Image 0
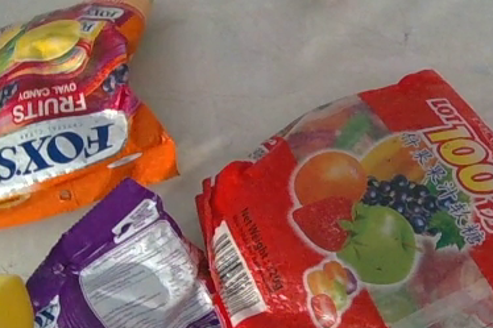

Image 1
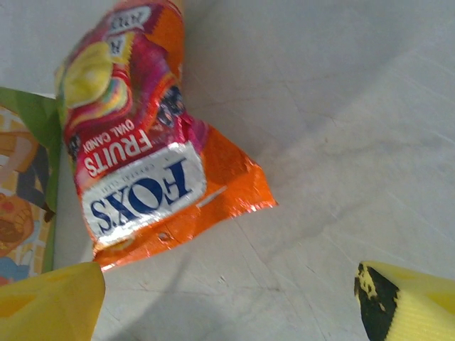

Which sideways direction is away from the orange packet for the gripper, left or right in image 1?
right
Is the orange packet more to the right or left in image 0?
left
